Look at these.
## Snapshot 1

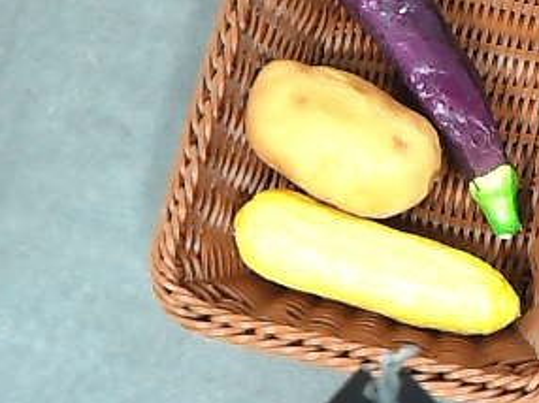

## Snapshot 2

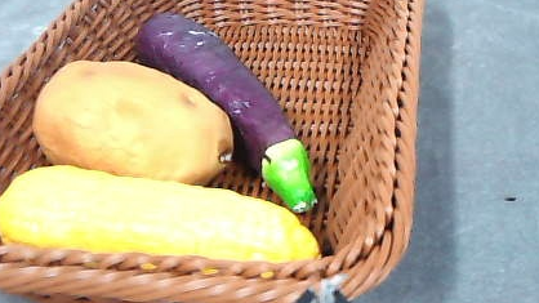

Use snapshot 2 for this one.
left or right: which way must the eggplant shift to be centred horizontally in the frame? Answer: right
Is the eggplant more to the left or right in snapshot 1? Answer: right
